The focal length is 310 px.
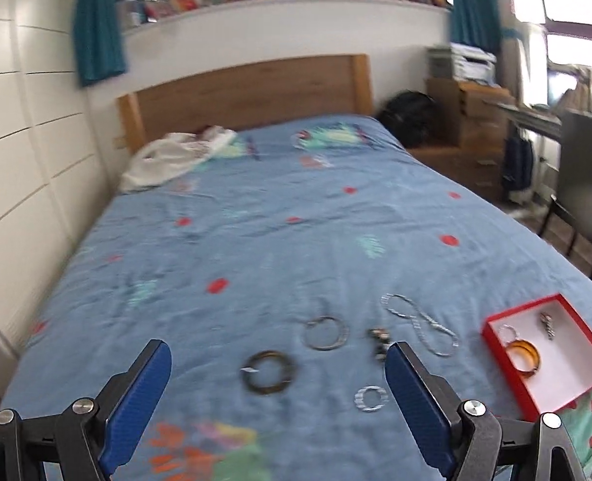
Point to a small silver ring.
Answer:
(370, 399)

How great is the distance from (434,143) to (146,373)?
81.24 inches

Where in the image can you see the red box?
(549, 355)

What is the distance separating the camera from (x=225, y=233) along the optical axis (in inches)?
32.04

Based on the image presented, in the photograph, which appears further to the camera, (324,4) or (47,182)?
(324,4)

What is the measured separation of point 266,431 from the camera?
347 millimetres

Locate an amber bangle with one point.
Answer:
(525, 353)

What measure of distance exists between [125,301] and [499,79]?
8.034 feet

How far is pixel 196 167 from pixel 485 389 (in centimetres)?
138.3

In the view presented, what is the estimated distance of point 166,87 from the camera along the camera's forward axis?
1555mm

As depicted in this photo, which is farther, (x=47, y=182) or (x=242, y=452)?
(x=47, y=182)

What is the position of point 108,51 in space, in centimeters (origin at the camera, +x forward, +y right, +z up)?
(130.8, -108.7, 116.3)

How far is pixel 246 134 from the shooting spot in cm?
155.0

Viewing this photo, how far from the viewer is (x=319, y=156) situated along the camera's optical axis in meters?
1.336

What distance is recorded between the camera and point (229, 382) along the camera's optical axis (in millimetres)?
414

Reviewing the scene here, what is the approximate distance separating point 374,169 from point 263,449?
3.455 feet

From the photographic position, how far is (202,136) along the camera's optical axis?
146.7cm

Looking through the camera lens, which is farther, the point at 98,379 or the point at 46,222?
the point at 46,222

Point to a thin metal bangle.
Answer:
(324,332)

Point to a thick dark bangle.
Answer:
[269, 372]

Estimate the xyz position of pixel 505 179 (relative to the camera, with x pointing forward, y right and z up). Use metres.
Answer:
(1.585, 1.340, 0.410)

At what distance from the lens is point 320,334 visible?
1.586ft

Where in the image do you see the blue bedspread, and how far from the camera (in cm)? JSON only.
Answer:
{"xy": [271, 231], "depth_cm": 79.6}
